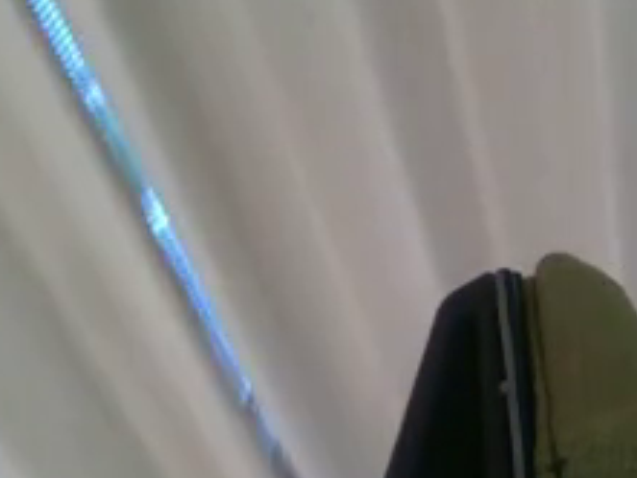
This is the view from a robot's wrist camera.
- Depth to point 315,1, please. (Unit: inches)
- approximately 27.3 in
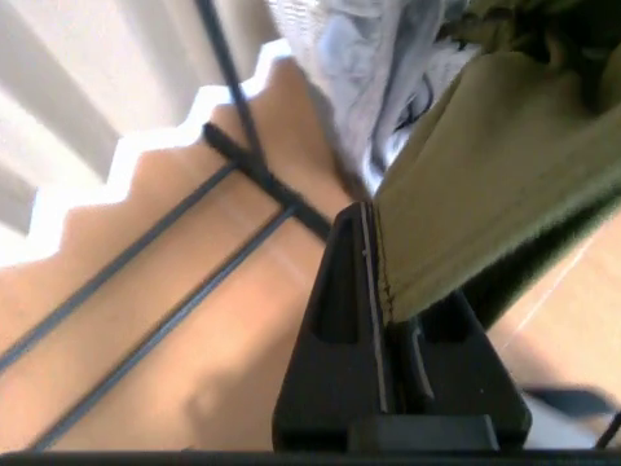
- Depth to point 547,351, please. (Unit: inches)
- approximately 26.6 in
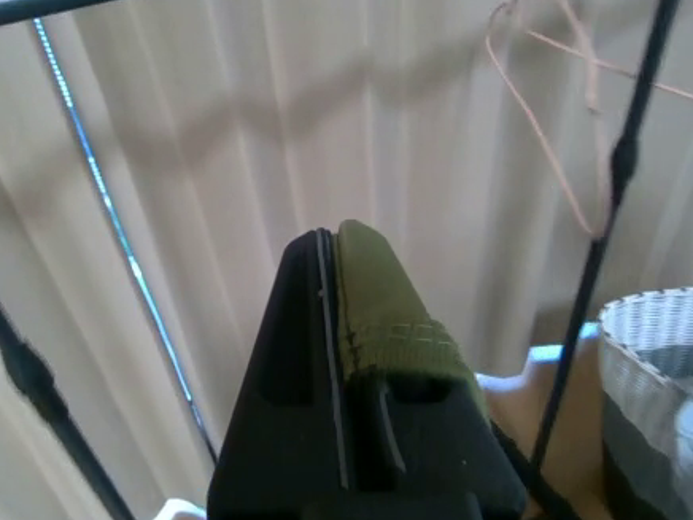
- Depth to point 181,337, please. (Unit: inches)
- approximately 31.8 in
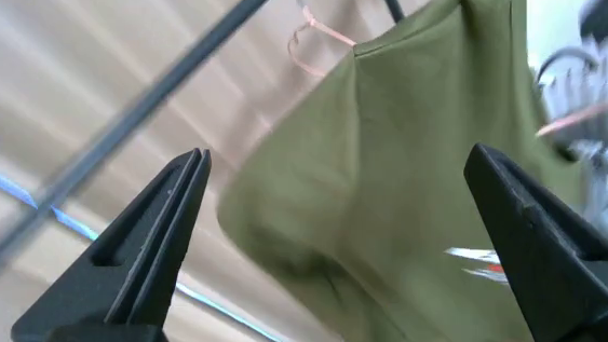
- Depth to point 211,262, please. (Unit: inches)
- approximately 31.5 in
